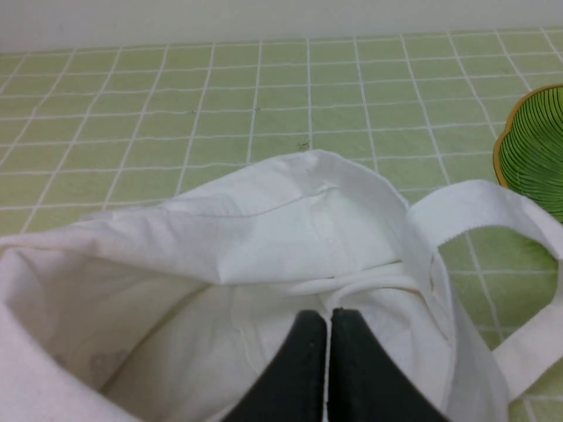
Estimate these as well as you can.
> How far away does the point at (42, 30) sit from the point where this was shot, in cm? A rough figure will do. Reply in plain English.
Looking through the camera, the point at (42, 30) is about 55 cm away.
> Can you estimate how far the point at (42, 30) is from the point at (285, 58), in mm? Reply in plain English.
The point at (285, 58) and the point at (42, 30) sit about 245 mm from each other.
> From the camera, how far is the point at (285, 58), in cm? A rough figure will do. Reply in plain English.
Relative to the camera, the point at (285, 58) sits at a depth of 51 cm.
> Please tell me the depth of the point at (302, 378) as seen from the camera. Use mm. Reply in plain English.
Measured from the camera, the point at (302, 378) is 85 mm away.
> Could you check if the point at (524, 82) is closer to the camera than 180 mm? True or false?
false
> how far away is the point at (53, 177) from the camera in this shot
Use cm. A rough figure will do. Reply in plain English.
From the viewpoint of this photo, the point at (53, 177) is 40 cm away.
